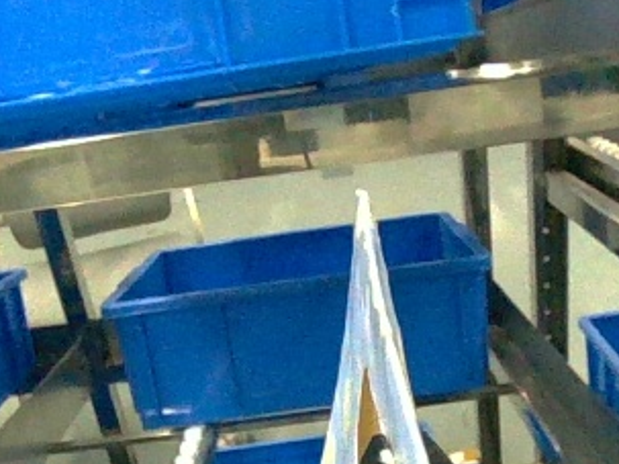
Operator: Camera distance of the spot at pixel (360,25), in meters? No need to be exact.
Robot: 0.44 meters.
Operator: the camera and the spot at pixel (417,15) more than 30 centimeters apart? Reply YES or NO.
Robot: YES.
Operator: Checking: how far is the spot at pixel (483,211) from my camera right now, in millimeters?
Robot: 1193 millimeters.
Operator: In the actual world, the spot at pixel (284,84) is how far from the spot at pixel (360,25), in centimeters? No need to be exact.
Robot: 5 centimeters.
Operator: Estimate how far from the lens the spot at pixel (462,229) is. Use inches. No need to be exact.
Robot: 44 inches.
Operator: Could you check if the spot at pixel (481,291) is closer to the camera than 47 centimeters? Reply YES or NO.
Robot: NO.
